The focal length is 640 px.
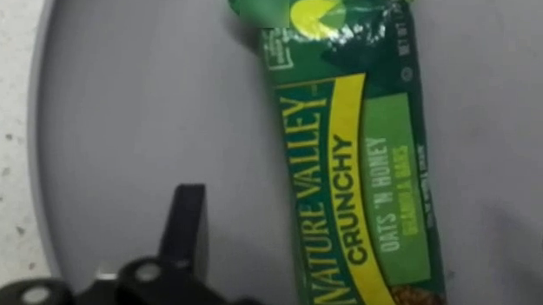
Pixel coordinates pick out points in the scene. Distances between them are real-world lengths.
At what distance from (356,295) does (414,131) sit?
0.165 ft

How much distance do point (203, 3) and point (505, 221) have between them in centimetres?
11.5

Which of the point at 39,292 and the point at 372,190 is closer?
the point at 39,292

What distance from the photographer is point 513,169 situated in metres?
0.200

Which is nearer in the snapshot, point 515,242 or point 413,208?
point 413,208

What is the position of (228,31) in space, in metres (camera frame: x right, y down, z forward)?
(-0.013, -0.036, 0.187)

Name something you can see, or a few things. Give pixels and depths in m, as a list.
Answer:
- bar (348, 168): 0.179 m

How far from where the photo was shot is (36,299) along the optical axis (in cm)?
10.6

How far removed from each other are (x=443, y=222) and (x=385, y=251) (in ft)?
0.094

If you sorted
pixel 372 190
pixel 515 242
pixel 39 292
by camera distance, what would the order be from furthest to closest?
pixel 515 242 > pixel 372 190 > pixel 39 292

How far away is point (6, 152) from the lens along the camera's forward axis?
191 mm

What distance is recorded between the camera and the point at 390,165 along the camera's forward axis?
180mm

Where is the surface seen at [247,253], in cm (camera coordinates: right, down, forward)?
(-0.8, 3.1, 19.8)

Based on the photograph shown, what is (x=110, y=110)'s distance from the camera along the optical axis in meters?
0.187

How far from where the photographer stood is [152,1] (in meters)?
0.184

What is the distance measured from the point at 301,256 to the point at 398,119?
50 millimetres

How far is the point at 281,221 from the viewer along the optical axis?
198 mm

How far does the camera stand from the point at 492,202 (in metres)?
0.201
